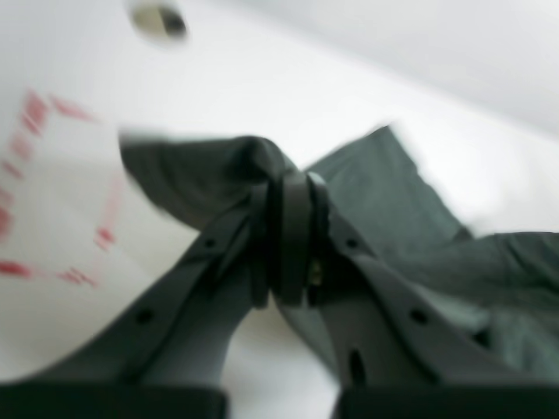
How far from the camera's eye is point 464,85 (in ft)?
1.865

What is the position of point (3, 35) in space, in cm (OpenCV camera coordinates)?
(-30.0, -19.0, 34.6)

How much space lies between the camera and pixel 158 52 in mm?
403

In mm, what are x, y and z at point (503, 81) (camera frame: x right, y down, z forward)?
(399, -228, 553)

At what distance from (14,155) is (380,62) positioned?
0.538 metres

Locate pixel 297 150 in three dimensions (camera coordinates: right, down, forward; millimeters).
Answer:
(23, -75, 401)

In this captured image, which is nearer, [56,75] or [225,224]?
[225,224]

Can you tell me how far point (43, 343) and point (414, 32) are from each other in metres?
0.610

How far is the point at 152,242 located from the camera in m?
0.298

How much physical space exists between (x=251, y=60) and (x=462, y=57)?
360mm

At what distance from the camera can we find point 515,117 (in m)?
0.611

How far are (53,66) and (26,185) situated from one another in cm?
15.0

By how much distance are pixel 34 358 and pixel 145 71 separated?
31.4 cm

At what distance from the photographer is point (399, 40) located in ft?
1.697

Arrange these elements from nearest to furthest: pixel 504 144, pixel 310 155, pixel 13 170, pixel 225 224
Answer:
pixel 225 224 < pixel 13 170 < pixel 310 155 < pixel 504 144

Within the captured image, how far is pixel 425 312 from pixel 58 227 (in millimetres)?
309

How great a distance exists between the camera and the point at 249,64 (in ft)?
1.464

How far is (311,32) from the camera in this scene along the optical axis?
1.727 ft

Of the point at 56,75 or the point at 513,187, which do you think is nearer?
the point at 56,75

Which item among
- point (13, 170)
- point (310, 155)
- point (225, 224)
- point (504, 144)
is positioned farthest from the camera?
point (504, 144)

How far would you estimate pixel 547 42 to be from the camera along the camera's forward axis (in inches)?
19.28

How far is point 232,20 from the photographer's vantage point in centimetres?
47.9

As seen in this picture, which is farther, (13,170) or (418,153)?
(418,153)
